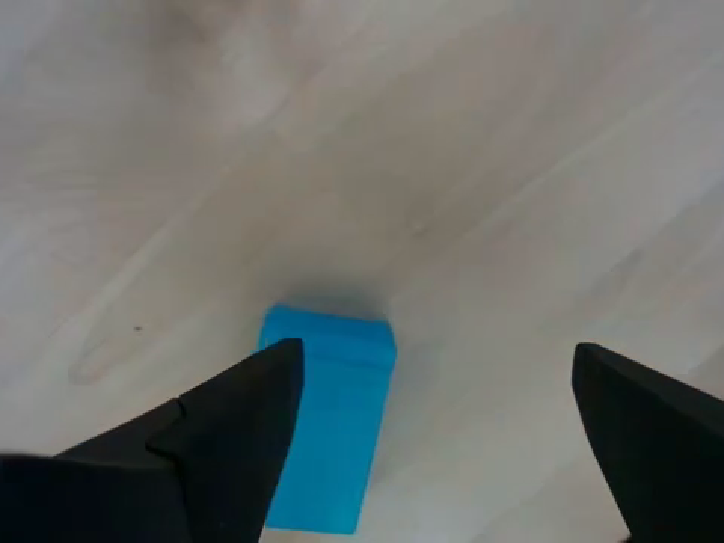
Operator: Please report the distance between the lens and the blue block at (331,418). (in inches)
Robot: approximately 4.8 inches
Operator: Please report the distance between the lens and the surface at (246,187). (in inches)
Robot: approximately 5.0 inches
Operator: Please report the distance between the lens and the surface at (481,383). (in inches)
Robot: approximately 5.8 inches
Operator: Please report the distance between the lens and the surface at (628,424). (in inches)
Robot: approximately 3.2 inches
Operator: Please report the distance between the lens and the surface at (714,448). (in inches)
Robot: approximately 2.4 inches
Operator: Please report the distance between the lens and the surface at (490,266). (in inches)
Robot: approximately 5.4 inches
